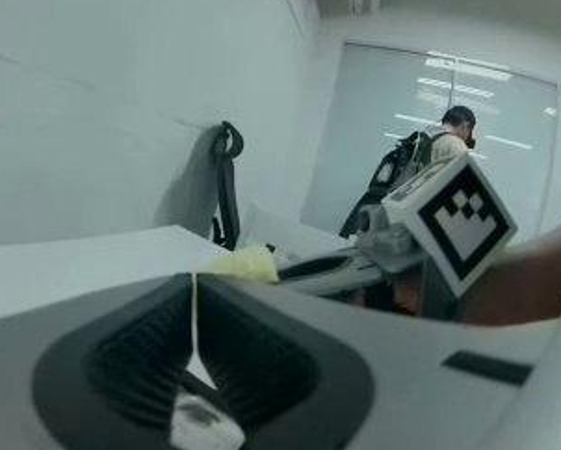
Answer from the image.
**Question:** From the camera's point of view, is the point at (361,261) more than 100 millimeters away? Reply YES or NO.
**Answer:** YES

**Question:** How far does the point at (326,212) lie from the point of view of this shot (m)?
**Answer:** 2.93 meters

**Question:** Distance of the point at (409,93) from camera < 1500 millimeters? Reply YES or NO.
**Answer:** NO

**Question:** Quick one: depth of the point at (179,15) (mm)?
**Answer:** 759 millimeters

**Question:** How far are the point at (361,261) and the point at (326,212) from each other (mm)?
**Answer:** 2748 millimeters

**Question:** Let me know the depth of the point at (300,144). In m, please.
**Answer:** 2.82 meters

